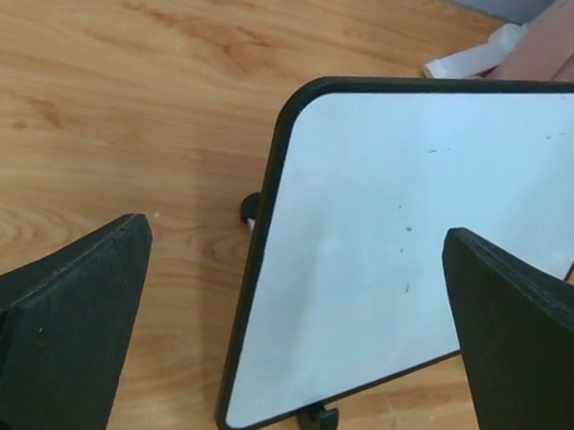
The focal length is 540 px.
<question>Would the gripper still be short of the whiteboard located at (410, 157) after advancing 150 mm in the direction it points?</question>
<answer>Nope</answer>
<question>With a tolerance of 40 mm, is the gripper pointed at the whiteboard?</question>
<answer>Nope</answer>
